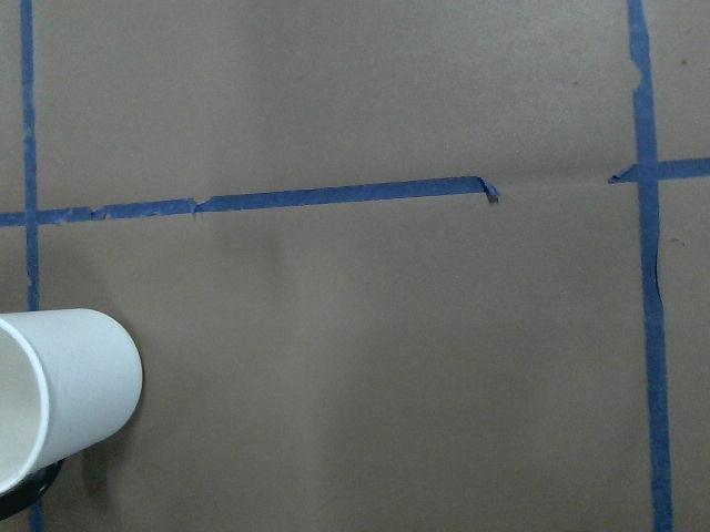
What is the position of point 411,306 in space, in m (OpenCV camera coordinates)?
(0.032, 0.025, 0.301)

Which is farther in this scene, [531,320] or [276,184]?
[276,184]

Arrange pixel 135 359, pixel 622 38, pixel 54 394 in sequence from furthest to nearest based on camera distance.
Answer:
pixel 135 359, pixel 622 38, pixel 54 394

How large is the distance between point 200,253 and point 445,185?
6.32 inches

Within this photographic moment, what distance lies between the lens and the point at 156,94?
1.115ft

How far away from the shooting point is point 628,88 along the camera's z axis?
279 mm

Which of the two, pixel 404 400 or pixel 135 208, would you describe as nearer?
pixel 404 400

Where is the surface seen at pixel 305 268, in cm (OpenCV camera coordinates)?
(-3.1, 0.3, 31.5)

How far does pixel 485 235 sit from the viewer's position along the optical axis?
0.293 m

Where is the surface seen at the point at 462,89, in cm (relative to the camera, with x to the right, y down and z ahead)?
(6.1, -10.2, 29.8)

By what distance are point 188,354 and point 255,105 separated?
165 mm

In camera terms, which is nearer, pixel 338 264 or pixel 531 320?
pixel 531 320

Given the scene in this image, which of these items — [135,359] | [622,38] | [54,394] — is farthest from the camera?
[135,359]

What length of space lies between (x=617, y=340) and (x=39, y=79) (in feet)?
1.350

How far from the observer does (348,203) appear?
0.310 meters

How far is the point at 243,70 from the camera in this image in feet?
1.073

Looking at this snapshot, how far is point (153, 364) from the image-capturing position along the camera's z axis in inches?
13.23

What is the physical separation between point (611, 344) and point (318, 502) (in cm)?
19.3

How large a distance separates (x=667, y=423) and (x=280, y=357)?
219 mm

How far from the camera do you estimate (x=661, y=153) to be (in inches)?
10.81

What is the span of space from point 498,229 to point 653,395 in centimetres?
12.0

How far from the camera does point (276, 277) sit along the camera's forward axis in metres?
0.319

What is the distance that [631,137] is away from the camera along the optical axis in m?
0.278
